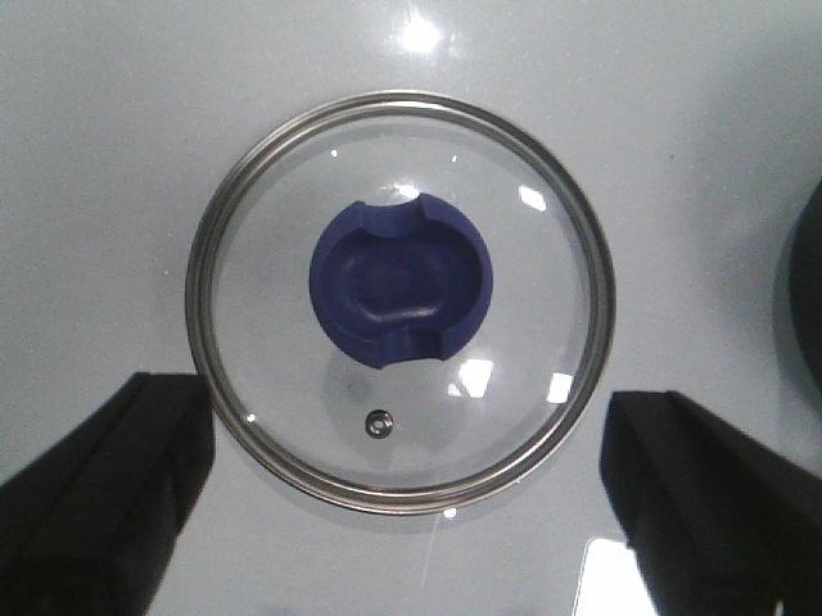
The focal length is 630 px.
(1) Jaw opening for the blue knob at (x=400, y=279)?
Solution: Roughly 61 millimetres
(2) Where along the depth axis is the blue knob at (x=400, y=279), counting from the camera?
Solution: Roughly 214 millimetres
